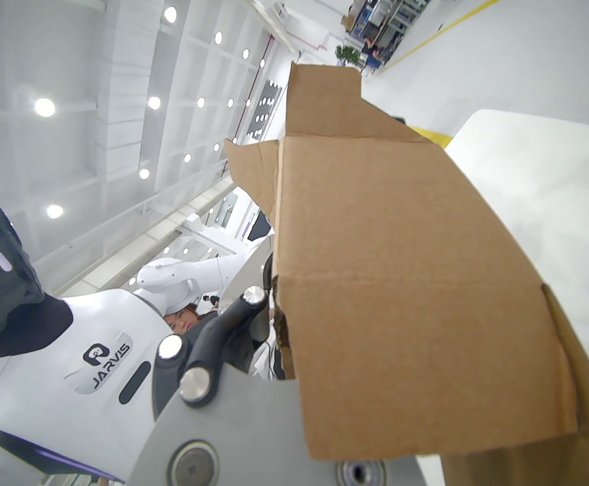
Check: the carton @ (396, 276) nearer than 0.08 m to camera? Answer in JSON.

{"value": true}

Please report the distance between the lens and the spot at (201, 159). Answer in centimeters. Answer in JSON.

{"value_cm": 630.4}

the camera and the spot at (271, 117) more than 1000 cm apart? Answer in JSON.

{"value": false}

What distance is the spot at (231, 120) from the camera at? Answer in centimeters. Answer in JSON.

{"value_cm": 662.9}

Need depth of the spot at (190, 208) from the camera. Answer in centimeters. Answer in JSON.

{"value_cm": 620.1}

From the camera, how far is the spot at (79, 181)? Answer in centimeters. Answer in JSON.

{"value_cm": 374.1}

